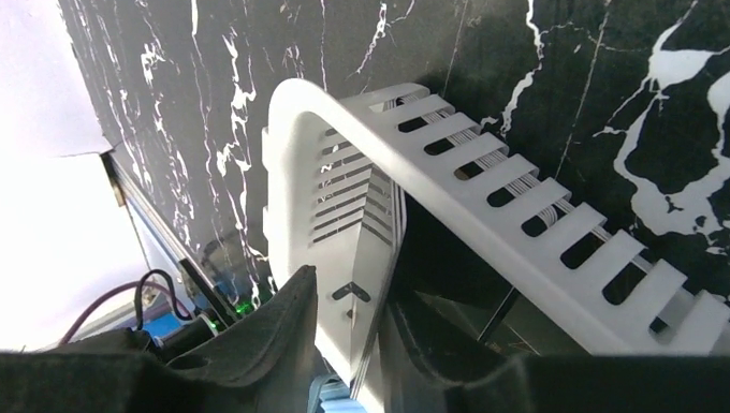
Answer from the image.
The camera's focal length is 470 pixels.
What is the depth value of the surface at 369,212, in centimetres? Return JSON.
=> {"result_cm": 17.1}
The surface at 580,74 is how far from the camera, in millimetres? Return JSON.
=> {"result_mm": 102}
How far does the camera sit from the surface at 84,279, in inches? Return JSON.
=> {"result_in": 28.6}
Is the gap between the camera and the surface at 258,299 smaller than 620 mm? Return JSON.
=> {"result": true}
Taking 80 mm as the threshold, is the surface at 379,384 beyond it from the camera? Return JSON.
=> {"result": true}
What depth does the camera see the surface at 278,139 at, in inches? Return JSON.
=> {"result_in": 5.4}
